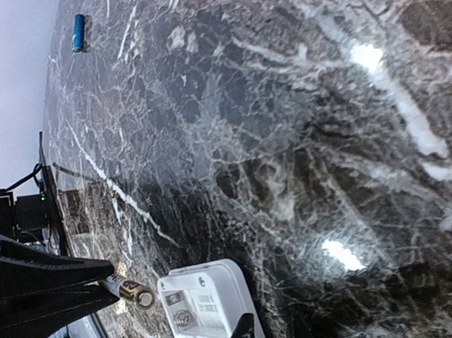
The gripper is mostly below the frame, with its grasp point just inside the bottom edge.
Q: Identify whether the slim bluish battery at (x=78, y=19) is left or right of the gripper in the image. Tell me briefly.
A: My answer: left.
Q: Looking down the gripper's axis, how far ahead of the tips is the slim bluish battery at (x=78, y=19), in mm? Tell me briefly.
A: Roughly 229 mm ahead of the tips.
Q: wrist cam: the slim bluish battery at (x=78, y=19) above or below the jaws' center line, how far
(in mm) Answer in a sentence.
A: Jog 118 mm up.
